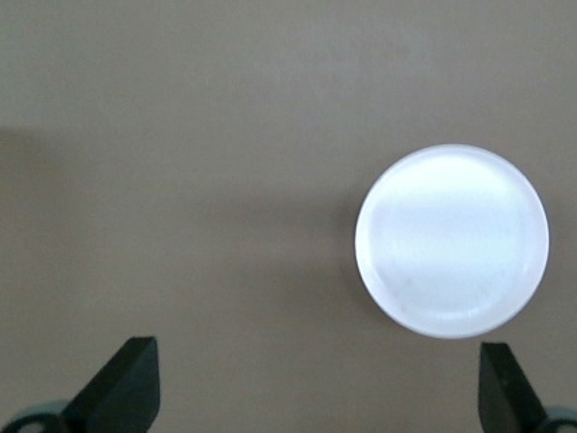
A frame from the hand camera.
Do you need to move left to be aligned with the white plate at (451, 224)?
No.
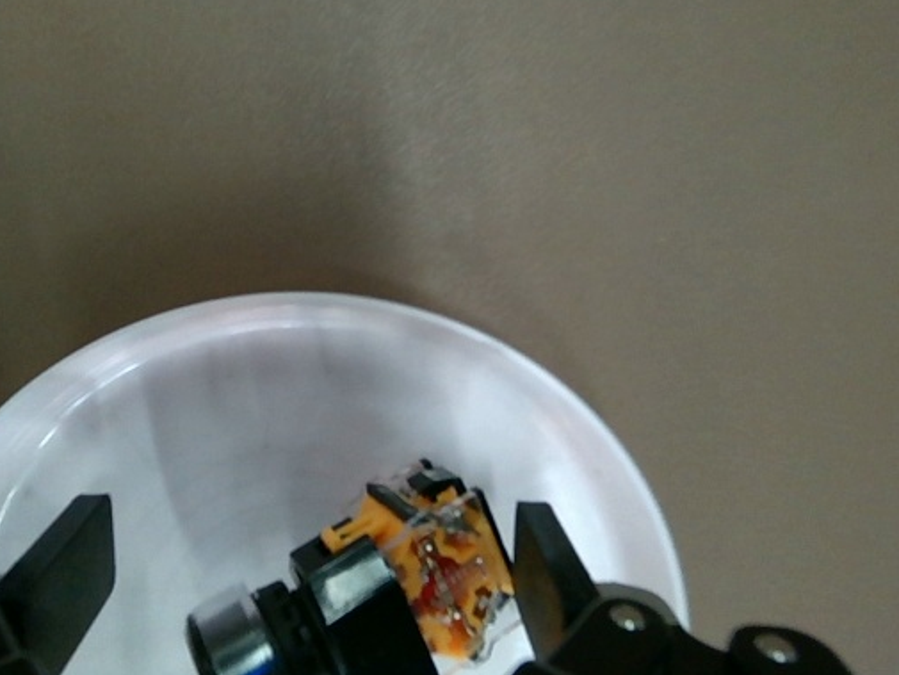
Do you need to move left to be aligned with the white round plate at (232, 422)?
Yes.
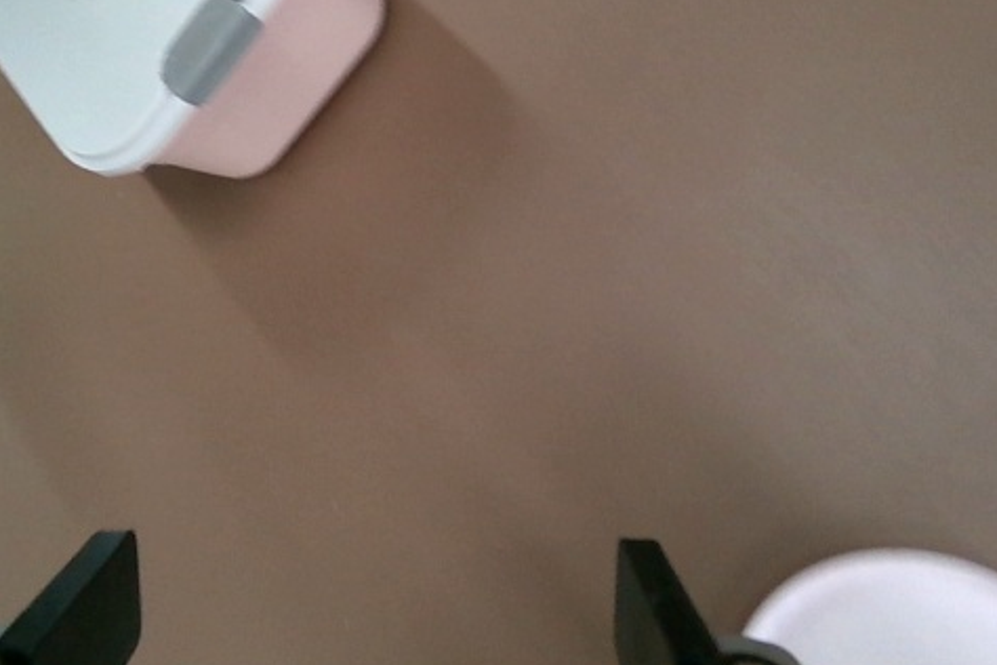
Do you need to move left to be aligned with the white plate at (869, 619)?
No.
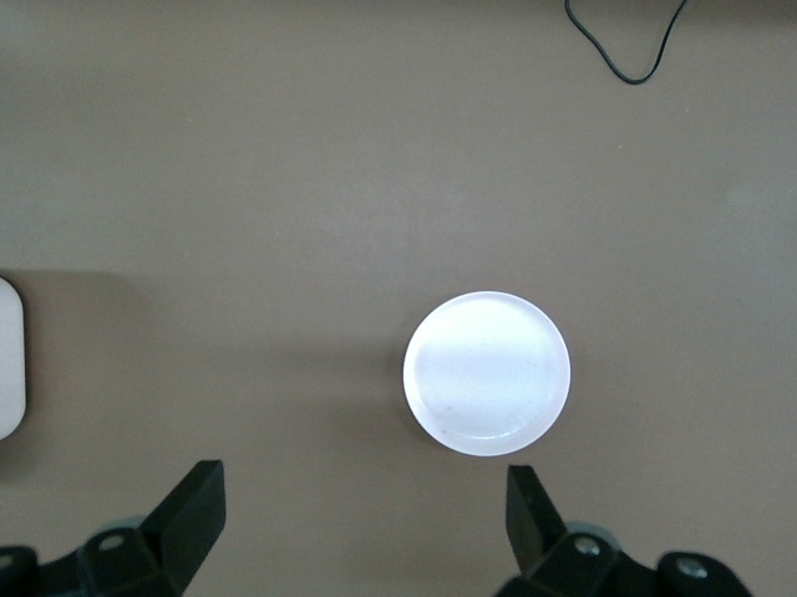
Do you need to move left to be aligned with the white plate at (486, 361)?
No.
